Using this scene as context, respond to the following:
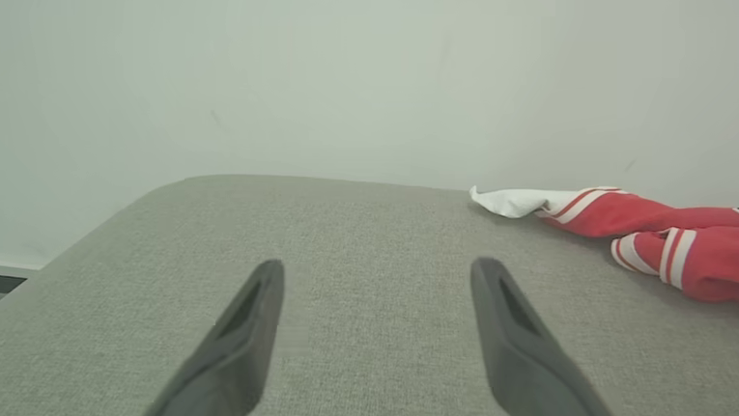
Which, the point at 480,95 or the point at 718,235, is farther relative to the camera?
the point at 480,95

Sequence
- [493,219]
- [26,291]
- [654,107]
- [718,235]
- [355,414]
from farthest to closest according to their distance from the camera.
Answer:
[654,107]
[493,219]
[26,291]
[718,235]
[355,414]

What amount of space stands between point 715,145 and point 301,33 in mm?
572

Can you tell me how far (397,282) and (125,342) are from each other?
17.8cm

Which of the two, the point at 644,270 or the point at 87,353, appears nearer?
the point at 87,353

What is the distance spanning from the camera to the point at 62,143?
71.8cm

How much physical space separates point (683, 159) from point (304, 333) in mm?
609

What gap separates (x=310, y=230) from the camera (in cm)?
39.9

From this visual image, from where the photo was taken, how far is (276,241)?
1.246 ft

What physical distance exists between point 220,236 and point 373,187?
0.590 ft

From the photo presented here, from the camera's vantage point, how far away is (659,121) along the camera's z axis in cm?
62.5

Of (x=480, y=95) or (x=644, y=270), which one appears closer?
(x=644, y=270)

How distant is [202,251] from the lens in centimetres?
36.9

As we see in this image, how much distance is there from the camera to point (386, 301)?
12.11 inches

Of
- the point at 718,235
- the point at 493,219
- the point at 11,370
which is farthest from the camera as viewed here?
the point at 493,219

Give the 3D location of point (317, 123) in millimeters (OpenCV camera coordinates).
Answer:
(-72, -117, 670)

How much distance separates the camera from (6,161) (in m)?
0.738

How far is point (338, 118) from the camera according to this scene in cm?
66.6

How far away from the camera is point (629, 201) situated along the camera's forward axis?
370 mm

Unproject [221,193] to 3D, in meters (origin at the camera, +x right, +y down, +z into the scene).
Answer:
(-0.152, -0.014, 0.486)

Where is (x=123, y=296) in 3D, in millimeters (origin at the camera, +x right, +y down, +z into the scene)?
(-171, 61, 317)

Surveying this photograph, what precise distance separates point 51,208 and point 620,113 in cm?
87.4

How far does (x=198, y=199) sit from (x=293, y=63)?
0.862 feet
